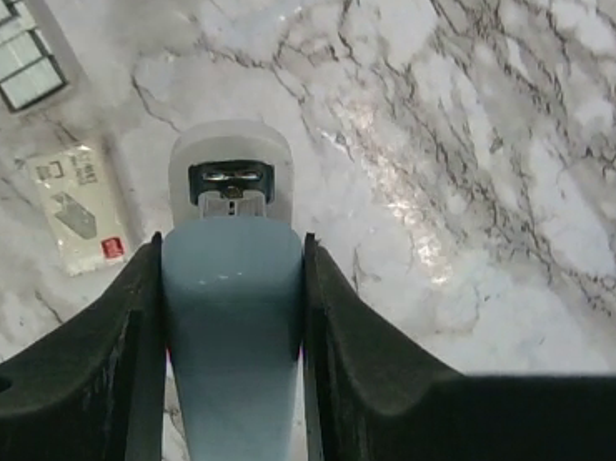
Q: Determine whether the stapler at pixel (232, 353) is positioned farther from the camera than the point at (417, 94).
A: Nope
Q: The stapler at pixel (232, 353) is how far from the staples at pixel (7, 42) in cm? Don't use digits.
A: Eighteen centimetres
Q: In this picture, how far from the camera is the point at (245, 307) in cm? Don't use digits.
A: Twelve centimetres
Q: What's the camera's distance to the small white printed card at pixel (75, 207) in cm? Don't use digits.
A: Twenty-seven centimetres
